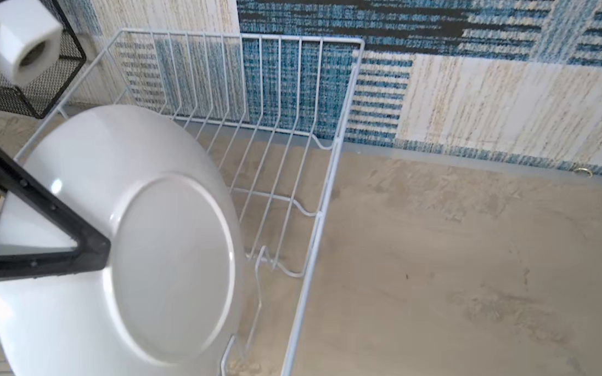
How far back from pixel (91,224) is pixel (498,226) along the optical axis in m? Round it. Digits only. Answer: 0.26
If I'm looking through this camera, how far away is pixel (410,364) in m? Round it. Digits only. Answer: 0.35
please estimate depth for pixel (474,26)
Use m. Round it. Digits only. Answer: 0.44
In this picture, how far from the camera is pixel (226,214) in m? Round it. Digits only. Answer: 0.28
